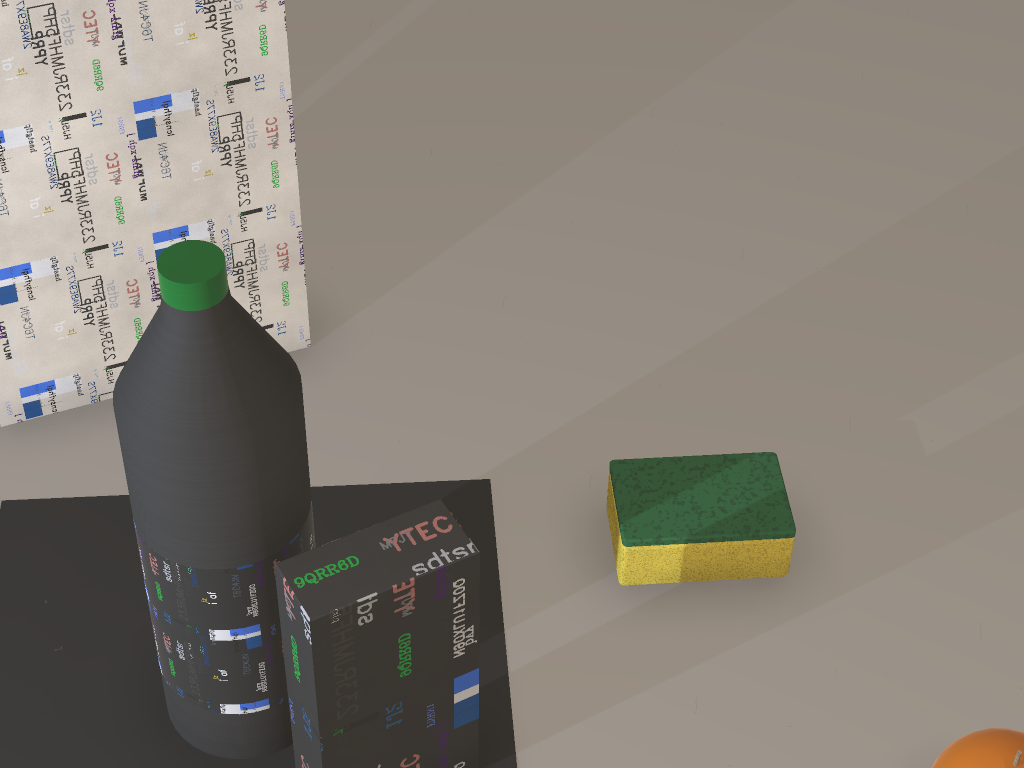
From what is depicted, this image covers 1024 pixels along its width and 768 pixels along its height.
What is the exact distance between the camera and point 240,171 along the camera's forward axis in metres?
1.14

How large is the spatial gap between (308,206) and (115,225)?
25.3cm

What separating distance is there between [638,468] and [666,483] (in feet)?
0.07

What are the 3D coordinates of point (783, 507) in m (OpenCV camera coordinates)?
(0.157, 0.072, 1.110)

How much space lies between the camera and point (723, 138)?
56.51 inches

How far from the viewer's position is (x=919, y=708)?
1058mm

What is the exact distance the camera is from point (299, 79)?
4.860ft

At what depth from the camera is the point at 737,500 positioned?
111.3cm

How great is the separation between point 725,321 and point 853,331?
0.09m

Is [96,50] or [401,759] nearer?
[401,759]

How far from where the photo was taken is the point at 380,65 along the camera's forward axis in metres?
1.50

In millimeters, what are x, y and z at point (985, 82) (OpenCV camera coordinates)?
(370, -235, 1494)

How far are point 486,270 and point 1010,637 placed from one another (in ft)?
1.44

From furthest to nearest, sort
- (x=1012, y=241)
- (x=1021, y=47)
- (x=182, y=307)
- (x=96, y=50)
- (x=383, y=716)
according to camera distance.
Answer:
(x=1021, y=47) → (x=1012, y=241) → (x=96, y=50) → (x=383, y=716) → (x=182, y=307)

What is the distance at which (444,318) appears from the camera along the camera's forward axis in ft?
4.21

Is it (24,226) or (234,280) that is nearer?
(24,226)

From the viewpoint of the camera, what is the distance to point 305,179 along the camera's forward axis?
1.39 meters
